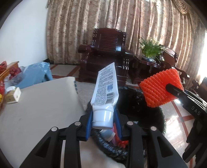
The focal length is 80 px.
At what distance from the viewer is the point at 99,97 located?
13.2 cm

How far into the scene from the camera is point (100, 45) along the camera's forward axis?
1.508 metres

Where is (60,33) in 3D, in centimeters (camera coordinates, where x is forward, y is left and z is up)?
(147.3, 113.0, 143.4)

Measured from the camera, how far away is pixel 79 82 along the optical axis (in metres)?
1.330

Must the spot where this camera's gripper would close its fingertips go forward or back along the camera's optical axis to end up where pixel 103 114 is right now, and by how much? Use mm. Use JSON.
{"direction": "back", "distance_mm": 33}

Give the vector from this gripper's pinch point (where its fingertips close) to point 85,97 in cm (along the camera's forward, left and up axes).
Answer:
(92.2, 24.9, -9.9)

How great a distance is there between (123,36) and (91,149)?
1765 millimetres

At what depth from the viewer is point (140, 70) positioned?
1311 mm

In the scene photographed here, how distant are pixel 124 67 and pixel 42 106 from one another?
1114mm

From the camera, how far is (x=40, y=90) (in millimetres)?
353

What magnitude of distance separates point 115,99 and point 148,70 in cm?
214.7

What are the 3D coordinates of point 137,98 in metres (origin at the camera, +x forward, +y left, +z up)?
(0.390, -0.178, -0.053)

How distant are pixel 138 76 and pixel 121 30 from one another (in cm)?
108.1

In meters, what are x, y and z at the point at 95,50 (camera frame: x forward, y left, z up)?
(1.520, 0.176, 0.794)

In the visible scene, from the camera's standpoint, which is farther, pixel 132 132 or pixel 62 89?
pixel 62 89

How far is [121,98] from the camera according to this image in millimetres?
413

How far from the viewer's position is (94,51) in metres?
1.541

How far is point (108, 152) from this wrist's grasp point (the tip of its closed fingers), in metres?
0.146

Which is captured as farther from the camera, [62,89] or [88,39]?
[88,39]

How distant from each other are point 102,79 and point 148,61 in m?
1.406

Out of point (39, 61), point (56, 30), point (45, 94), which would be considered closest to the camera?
point (45, 94)

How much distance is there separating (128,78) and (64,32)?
6.373 ft

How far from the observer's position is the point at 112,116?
0.102 metres

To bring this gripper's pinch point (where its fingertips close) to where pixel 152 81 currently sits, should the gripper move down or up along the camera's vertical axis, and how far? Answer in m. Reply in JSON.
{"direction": "up", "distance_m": 0.053}

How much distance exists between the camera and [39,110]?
0.839 ft

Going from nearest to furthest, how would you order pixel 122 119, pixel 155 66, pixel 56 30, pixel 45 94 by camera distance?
pixel 122 119 → pixel 45 94 → pixel 155 66 → pixel 56 30

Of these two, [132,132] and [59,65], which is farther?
[59,65]
